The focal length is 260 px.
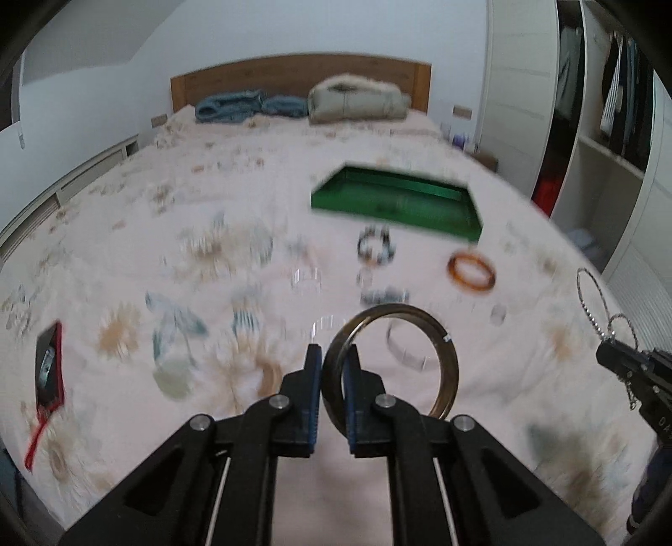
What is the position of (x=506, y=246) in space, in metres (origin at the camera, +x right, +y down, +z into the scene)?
(0.310, -0.065, 0.383)

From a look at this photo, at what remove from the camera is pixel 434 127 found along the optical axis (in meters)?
1.182

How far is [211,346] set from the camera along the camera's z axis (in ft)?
0.770

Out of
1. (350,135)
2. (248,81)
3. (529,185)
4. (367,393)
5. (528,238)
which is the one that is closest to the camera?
(367,393)

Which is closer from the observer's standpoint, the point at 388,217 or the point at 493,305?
the point at 493,305

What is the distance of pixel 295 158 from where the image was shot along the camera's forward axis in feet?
2.296

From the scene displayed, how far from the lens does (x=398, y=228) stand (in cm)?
41.0

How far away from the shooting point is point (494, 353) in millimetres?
235

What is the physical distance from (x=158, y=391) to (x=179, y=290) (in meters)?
0.139

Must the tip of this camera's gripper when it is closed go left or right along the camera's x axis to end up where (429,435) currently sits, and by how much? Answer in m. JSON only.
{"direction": "right", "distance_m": 0.029}

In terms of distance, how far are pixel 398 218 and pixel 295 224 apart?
169mm

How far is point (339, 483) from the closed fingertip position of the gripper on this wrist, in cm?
12.1

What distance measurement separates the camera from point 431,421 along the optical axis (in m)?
0.070

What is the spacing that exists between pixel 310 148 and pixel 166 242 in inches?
24.53

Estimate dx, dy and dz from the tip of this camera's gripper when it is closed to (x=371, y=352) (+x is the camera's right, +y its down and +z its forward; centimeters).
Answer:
(3.8, 3.2, 11.2)

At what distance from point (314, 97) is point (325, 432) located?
148.2 cm

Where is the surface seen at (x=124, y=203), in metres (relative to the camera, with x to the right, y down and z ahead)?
(-0.587, -0.224, 0.527)

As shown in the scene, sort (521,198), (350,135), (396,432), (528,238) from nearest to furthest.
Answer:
1. (396,432)
2. (528,238)
3. (521,198)
4. (350,135)

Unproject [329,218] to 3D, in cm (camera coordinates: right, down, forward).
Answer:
(-0.5, -10.9, 42.7)

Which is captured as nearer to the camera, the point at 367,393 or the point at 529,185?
the point at 367,393

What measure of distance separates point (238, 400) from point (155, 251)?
0.303m

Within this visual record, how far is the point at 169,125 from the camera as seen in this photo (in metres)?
1.135

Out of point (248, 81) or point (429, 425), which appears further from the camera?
point (248, 81)

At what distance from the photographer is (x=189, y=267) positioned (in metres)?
0.321

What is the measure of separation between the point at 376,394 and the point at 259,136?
120.4cm

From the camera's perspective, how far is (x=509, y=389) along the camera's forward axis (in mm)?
202

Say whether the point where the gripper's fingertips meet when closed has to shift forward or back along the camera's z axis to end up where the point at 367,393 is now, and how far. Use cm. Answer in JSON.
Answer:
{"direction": "back", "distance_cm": 4.7}
